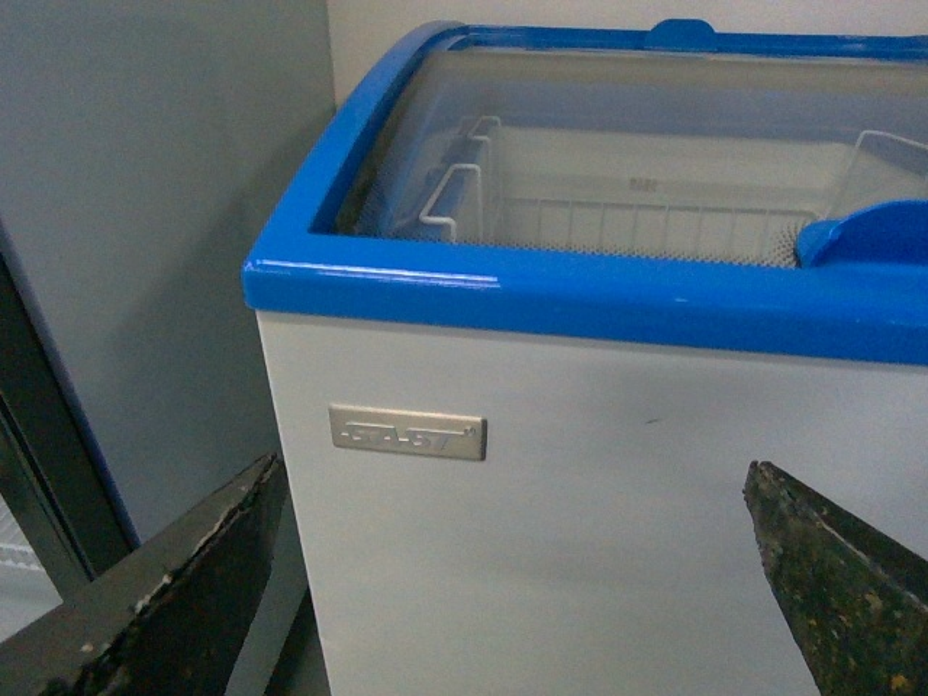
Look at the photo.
The real-world length of the metal nameplate comes to approximately 7.4 centimetres.
In camera coordinates, the metal nameplate has a depth of 26.9 centimetres.
